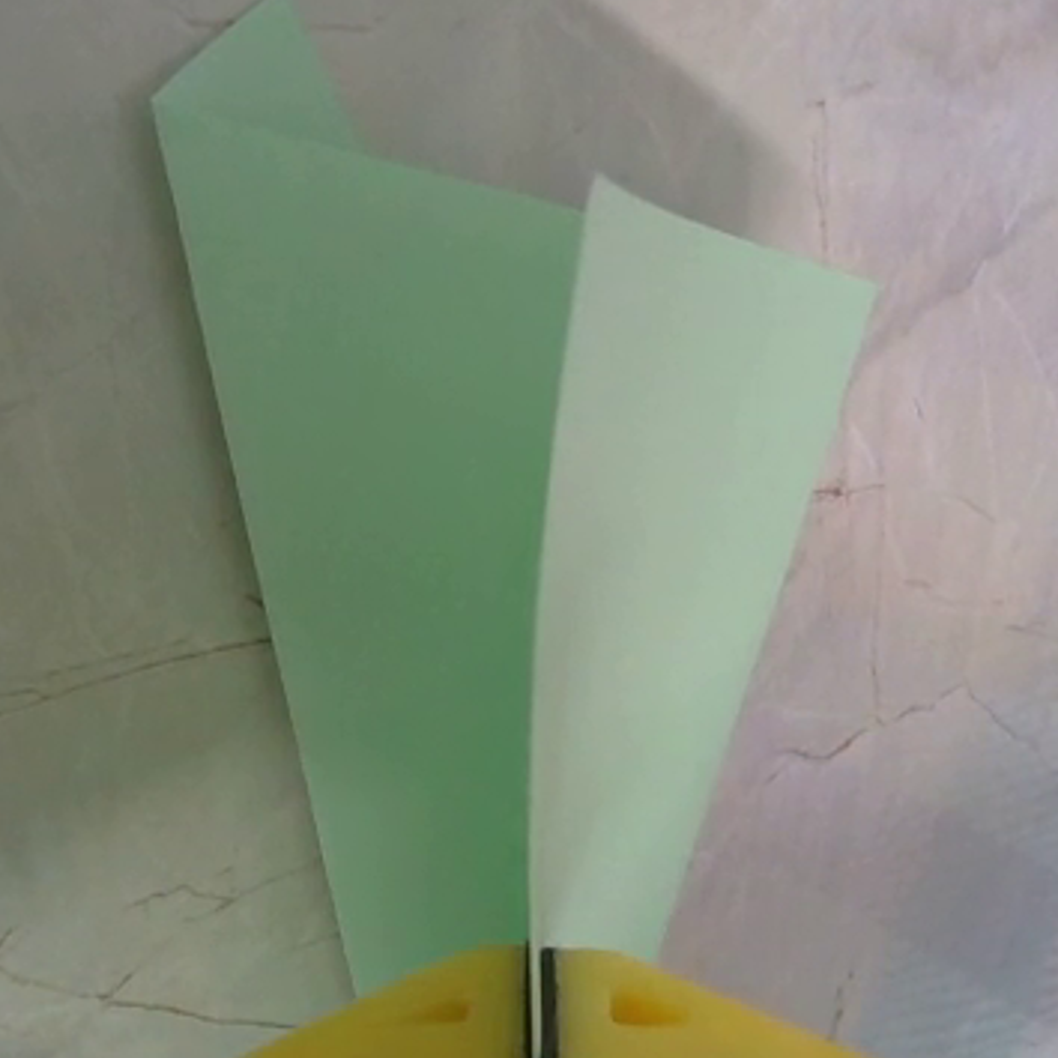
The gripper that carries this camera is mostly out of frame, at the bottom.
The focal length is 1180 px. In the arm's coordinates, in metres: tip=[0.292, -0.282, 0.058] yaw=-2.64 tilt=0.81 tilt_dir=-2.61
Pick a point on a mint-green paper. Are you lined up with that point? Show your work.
Mint-green paper: pixel (387, 321)
Spot straight below the gripper: (252, 808)
Gap right in the picture ≈ 0.015 m
Gap up in the picture ≈ 0.048 m
Picture right, in the arm's axes = (cos(yaw), sin(yaw)) = (cos(-2.64), sin(-2.64)) = (-0.877, -0.481)
Picture up, in the arm's axes = (-sin(yaw), cos(yaw)) = (0.481, -0.877)
Move = gap right × picture right + gap up × picture up = 0.015 × (-0.877, -0.481) + 0.048 × (0.481, -0.877) = (0.010, -0.049) m
Target = tip + move = (0.292, -0.282) + (0.010, -0.049) = (0.302, -0.331) m
Length of the move = √(0.010² + (-0.049)²) = 0.050 m
Lined up (within 0.02 m)? 0.050 ≥ 0.02, so no
